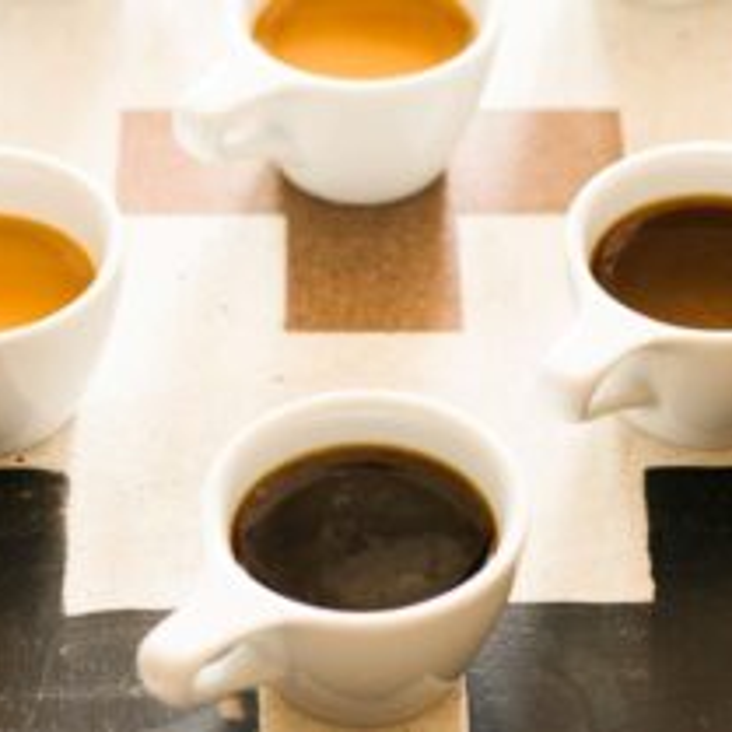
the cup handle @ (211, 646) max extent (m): 0.036
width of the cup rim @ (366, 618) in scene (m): 0.084
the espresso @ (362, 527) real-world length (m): 0.070
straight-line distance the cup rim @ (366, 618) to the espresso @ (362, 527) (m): 0.058
